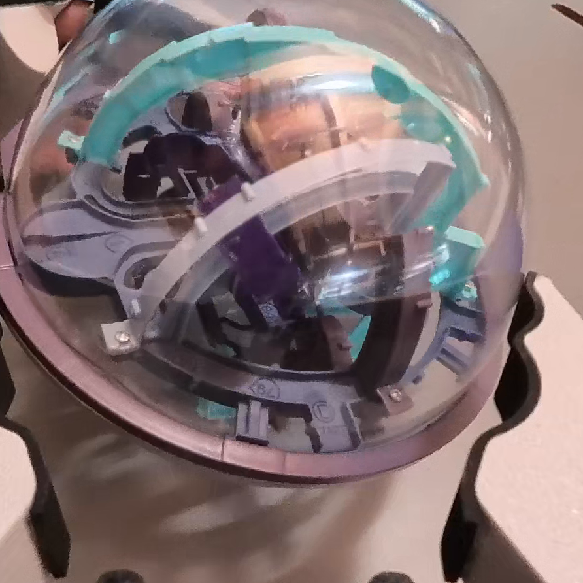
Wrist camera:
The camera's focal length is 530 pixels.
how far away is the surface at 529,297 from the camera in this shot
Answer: 11.6 centimetres
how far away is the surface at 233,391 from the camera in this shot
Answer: 11.8 centimetres
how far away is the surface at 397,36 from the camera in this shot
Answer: 12.7 centimetres
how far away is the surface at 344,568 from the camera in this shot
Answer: 18.6 centimetres
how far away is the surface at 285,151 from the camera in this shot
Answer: 11.4 centimetres
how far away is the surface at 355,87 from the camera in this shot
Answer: 11.9 centimetres
